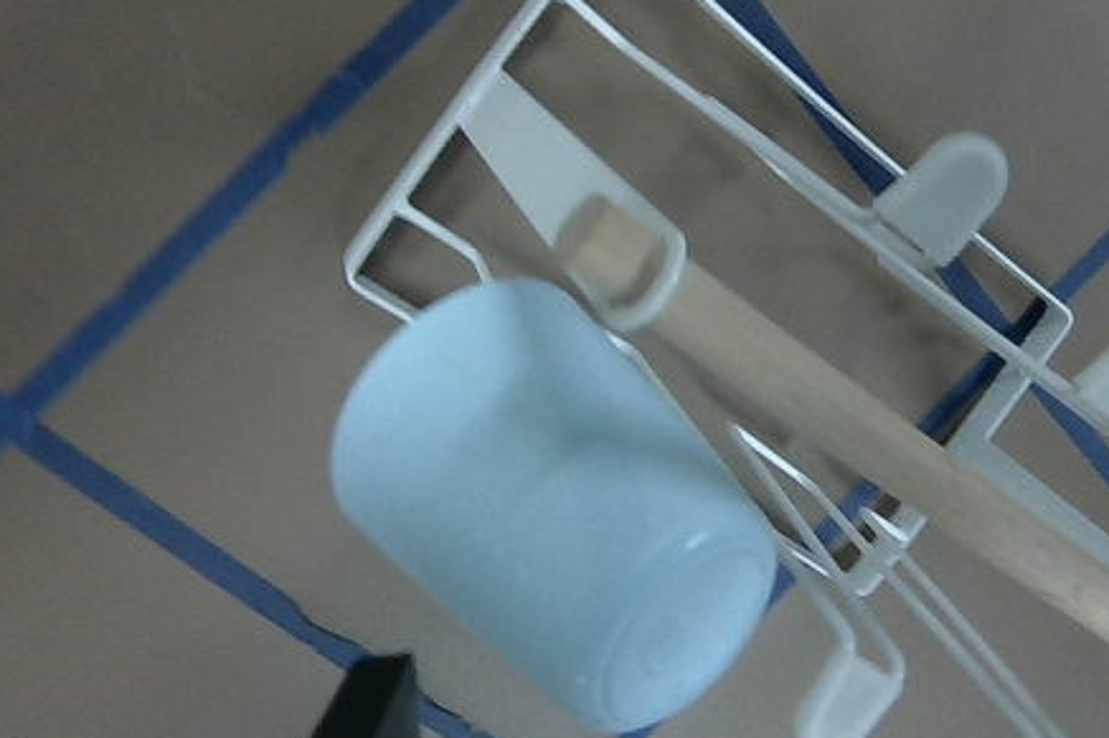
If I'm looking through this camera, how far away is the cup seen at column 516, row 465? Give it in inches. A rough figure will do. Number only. 9
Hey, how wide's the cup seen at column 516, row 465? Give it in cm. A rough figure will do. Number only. 6
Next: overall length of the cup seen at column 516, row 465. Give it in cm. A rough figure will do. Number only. 9
